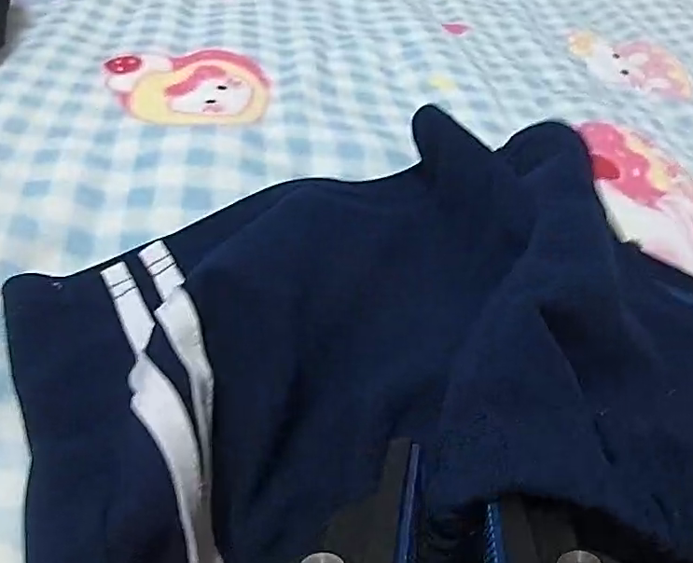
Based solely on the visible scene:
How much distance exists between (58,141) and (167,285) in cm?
13.6

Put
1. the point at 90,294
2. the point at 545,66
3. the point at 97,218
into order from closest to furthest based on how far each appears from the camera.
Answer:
the point at 90,294 → the point at 97,218 → the point at 545,66

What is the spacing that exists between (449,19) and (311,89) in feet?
0.881

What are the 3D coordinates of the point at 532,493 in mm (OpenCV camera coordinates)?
(31, 37, 91)

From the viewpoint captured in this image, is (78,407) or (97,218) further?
(97,218)

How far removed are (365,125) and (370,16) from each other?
22.0cm

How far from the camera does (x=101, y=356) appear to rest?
191mm

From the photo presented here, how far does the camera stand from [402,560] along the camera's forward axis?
76 millimetres

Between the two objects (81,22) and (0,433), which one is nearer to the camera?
(0,433)

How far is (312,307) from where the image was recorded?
196mm

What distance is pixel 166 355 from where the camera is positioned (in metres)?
0.162

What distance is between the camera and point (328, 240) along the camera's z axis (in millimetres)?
217

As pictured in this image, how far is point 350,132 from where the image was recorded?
33.8cm

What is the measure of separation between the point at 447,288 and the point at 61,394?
0.468ft

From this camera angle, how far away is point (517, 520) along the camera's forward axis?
0.279ft

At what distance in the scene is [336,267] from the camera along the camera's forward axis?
209mm

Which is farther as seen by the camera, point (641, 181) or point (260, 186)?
point (641, 181)

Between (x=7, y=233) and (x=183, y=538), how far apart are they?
0.558 feet

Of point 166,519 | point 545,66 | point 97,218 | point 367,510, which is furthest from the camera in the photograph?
point 545,66

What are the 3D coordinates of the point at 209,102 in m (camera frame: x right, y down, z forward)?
(-0.086, -0.108, 0.334)

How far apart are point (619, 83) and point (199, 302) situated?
1.787ft

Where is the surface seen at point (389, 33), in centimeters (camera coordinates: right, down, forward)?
(3.2, -22.2, 48.1)

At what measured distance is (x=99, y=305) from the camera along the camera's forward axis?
0.209 metres
